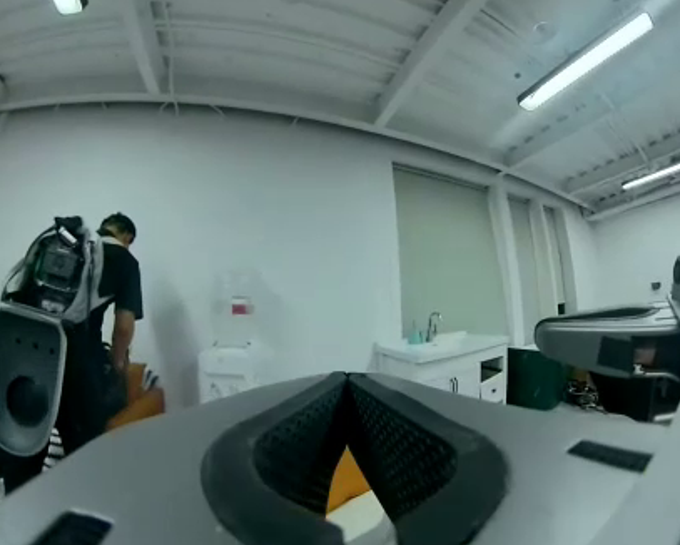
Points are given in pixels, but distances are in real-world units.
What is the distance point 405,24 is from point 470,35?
483 mm

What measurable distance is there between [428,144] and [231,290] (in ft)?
7.38

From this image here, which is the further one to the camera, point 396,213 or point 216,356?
point 396,213

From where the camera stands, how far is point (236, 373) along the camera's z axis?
1290mm

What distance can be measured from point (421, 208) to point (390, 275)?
0.85 m

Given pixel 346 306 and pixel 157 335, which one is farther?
pixel 346 306

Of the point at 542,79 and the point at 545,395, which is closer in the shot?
the point at 542,79

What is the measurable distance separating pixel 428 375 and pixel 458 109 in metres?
2.34

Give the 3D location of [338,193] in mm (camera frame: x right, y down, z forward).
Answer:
(-16, -665, 2036)

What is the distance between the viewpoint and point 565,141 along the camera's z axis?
199.7 cm

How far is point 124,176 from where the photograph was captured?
4.827 ft

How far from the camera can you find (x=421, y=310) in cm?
222.1

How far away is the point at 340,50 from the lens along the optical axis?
1420 millimetres

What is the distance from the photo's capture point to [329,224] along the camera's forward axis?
197.3 cm

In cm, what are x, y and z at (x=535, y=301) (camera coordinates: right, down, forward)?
(260.4, 44.4, 287.0)

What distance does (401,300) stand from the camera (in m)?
2.16

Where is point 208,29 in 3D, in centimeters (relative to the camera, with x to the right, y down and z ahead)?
(-90.9, -160.0, 112.8)

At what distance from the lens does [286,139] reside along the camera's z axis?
1.95m

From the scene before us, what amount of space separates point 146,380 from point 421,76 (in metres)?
2.79

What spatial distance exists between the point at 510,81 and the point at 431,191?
131.9cm

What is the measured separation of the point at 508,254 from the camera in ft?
8.67
